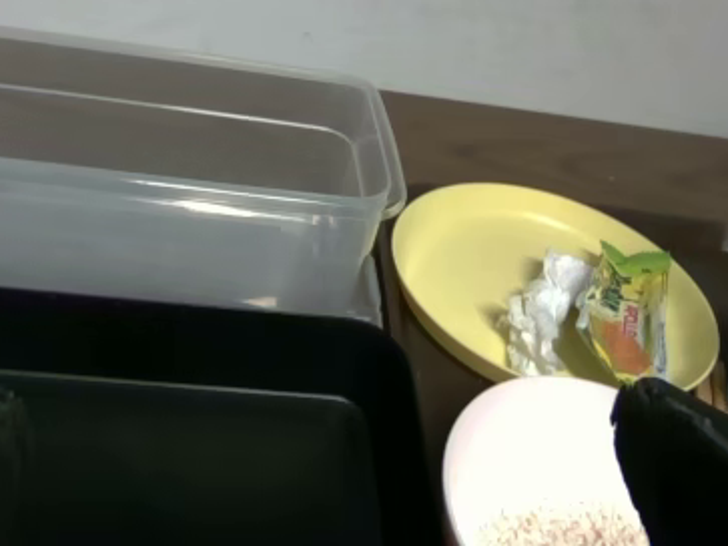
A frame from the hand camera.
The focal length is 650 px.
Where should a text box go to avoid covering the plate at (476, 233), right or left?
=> Left
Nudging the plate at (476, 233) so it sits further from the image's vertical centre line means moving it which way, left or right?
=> Right
